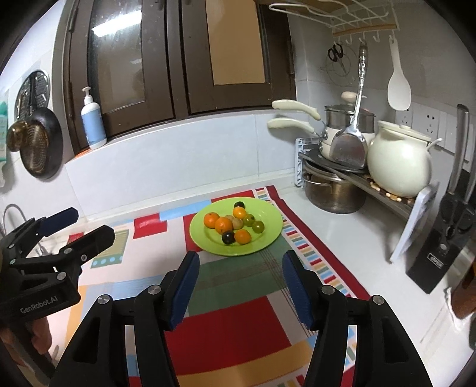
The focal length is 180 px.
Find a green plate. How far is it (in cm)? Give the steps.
Position in the image: (207, 238)
Opposite edges: (189, 226), (282, 226)
Size in the image = 282 − 189 = 93 px
Actual size ≈ 21.7 cm
Depth = focal length × actual size ÷ size in the image = 180 × 21.7 ÷ 93 = 42.0 cm
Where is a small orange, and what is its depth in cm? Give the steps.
Position in the image: (223, 225)
Opposite edges: (214, 228), (231, 222)
Size in the image = √((231 − 214)² + (228 − 222)²) = 18 px
Actual size ≈ 4.1 cm
Depth = focal length × actual size ÷ size in the image = 180 × 4.1 ÷ 18 = 41.0 cm
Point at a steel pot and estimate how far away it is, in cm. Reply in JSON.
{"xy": [329, 192], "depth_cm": 42.9}
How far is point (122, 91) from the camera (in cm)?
37.7
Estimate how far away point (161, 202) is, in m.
0.495
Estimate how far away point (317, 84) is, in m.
0.454
